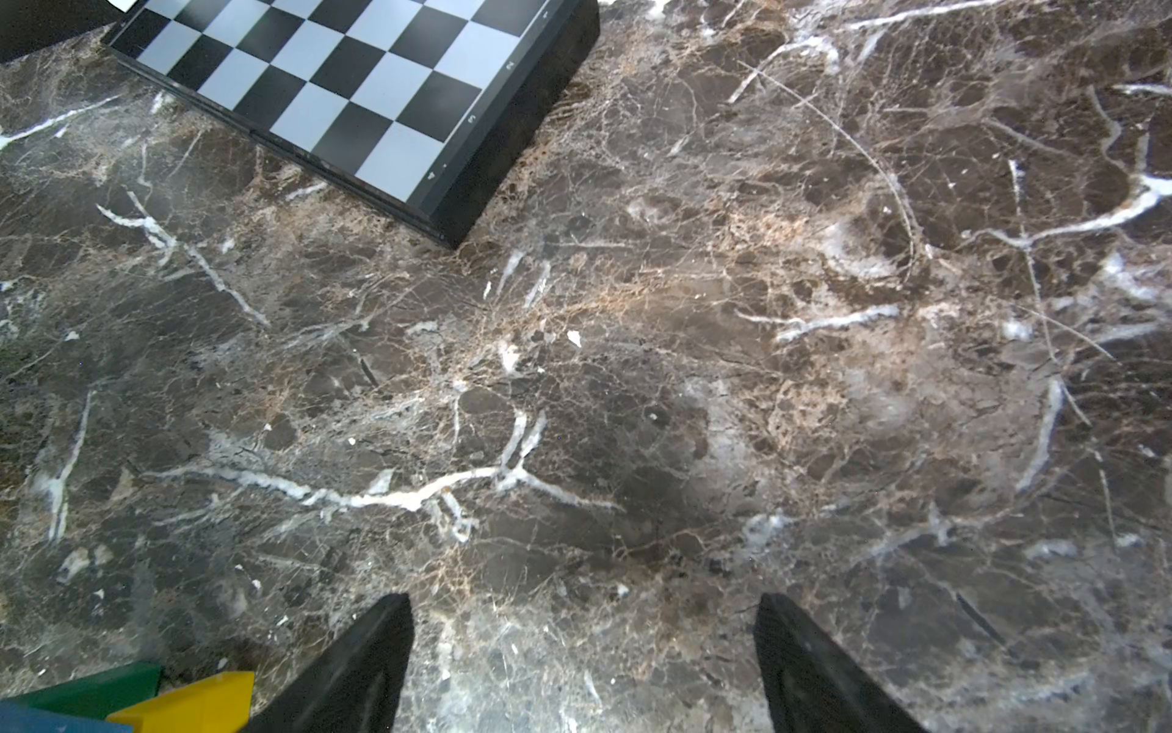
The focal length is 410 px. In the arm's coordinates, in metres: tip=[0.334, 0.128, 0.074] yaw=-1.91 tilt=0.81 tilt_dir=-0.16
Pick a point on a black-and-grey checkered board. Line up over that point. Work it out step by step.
Black-and-grey checkered board: at (360, 80)
Going straight down, the gripper lands at: (613, 580)
Offset right in the picture ≈ -0.121 m
Offset up in the picture ≈ 0.217 m
Picture right, in the arm's axes = (cos(yaw), sin(yaw)) = (cos(-1.91), sin(-1.91)) = (-0.333, -0.943)
Picture up, in the arm's axes = (-sin(yaw), cos(yaw)) = (0.943, -0.333)
Move = offset right · picture right + offset up · picture up = -0.121 · (-0.333, -0.943) + 0.217 · (0.943, -0.333) = (0.245, 0.042) m
Goal = tip + move = (0.334, 0.128) + (0.245, 0.042) = (0.579, 0.170) m
Length of the move = √(0.245² + 0.042²) = 0.249 m
Lined up already (within 0.02 m)? 0.249 ≥ 0.02, so no
